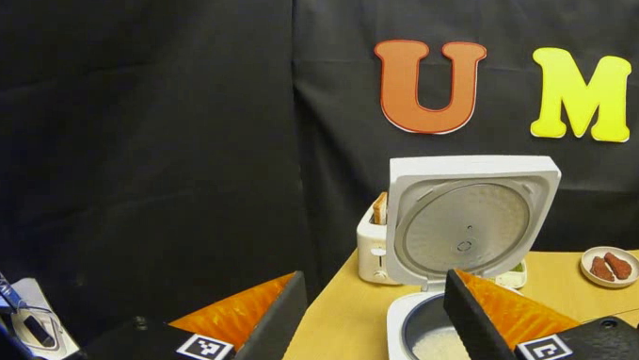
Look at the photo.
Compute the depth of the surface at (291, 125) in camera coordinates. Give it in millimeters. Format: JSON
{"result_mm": 913}
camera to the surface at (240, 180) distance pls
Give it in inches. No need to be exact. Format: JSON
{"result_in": 32}
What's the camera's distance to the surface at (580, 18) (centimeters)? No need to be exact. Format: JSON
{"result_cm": 48}
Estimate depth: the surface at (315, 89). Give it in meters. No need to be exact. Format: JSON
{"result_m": 0.89}
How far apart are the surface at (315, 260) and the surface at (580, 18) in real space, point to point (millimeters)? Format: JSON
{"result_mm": 1295}
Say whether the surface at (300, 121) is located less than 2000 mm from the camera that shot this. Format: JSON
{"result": true}
